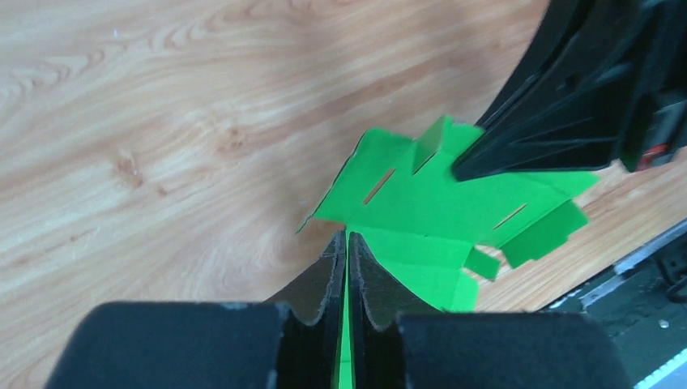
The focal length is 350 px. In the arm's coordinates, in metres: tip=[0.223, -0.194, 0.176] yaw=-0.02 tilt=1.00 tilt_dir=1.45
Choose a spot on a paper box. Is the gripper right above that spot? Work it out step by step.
Paper box: at (438, 207)
Where the gripper would land: (316, 235)
Offset right in the picture ~ 0.075 m
Offset up in the picture ~ 0.020 m
Picture right, in the arm's axes = (cos(yaw), sin(yaw)) = (cos(-0.02), sin(-0.02)) = (1.000, -0.020)
Picture up, in the arm's axes = (-sin(yaw), cos(yaw)) = (0.020, 1.000)
Move = offset right * picture right + offset up * picture up = 0.075 * (1.000, -0.020) + 0.020 * (0.020, 1.000) = (0.075, 0.018) m
Goal = tip + move = (0.223, -0.194) + (0.075, 0.018) = (0.298, -0.176) m
Distance to move = sqrt(0.075**2 + 0.018**2) = 0.077 m
Lined up (within 0.02 m)? 0.077 >= 0.02, so no
